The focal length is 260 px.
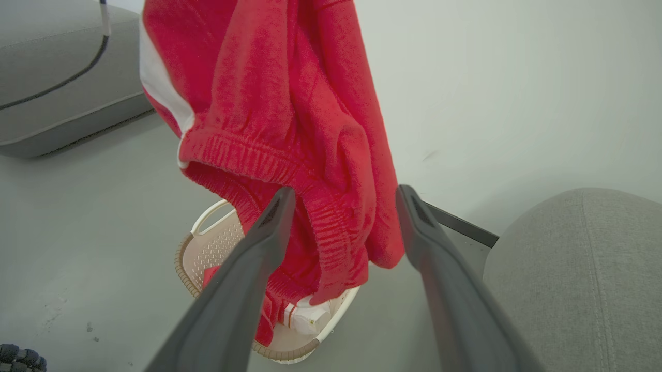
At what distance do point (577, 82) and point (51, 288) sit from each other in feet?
2.85

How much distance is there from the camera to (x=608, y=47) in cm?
31.8

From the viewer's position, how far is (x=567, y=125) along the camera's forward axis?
0.38 meters

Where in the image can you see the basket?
(207,248)

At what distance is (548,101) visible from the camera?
0.38 metres

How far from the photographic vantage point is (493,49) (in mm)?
381

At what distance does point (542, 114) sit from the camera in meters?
0.39

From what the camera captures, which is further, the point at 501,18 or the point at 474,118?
the point at 474,118

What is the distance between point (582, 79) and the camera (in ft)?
1.14

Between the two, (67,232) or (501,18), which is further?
(67,232)

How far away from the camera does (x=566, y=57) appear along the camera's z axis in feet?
1.13

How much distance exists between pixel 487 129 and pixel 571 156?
0.13 metres

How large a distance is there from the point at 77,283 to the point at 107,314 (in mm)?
84

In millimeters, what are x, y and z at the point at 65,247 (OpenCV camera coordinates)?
(-477, 73, 437)

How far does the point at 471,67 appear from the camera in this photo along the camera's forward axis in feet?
1.34

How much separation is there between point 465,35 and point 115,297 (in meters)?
0.69

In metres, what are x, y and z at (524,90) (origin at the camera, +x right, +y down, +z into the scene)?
(0.304, -0.183, 0.388)
